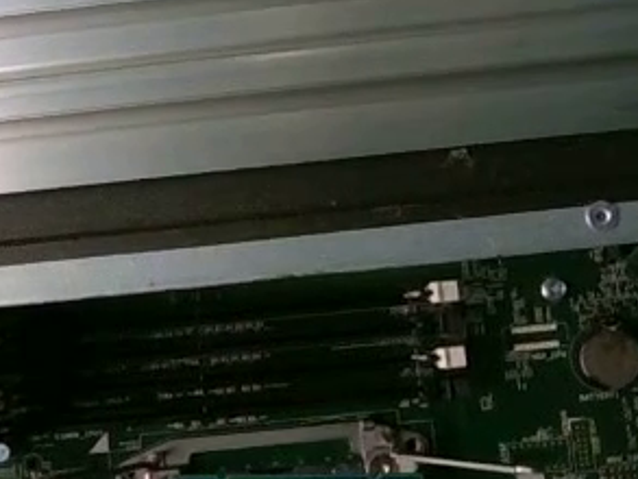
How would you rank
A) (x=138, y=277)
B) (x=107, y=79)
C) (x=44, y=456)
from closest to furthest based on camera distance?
(x=138, y=277)
(x=44, y=456)
(x=107, y=79)

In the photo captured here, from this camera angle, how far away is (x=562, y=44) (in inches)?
12.76

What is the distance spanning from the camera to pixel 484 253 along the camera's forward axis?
144 millimetres

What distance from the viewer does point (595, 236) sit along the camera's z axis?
0.146 metres

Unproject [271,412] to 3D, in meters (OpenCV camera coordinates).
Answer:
(-0.016, 0.057, 0.284)

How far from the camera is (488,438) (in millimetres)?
290

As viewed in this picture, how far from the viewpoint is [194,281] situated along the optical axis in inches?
5.53

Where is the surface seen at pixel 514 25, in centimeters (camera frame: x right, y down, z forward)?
(7.1, -7.9, 32.3)

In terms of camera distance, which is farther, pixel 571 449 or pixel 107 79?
pixel 107 79

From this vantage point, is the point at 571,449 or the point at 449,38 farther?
the point at 449,38

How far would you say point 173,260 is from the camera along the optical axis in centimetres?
13.9

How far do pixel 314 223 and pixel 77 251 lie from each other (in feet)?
0.128

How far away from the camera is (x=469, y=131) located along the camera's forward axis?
12.59 inches

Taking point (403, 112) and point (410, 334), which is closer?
point (410, 334)

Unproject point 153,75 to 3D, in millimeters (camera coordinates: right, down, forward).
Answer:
(-61, -61, 313)

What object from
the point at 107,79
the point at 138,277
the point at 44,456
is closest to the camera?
the point at 138,277

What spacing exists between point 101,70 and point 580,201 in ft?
0.707

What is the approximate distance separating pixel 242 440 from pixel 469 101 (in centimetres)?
14.6

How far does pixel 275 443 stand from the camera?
0.931 feet

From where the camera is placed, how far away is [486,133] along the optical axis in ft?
1.050

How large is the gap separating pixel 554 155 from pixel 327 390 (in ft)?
0.517

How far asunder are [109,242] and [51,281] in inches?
0.46

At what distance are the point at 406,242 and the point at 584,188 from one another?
0.100 feet
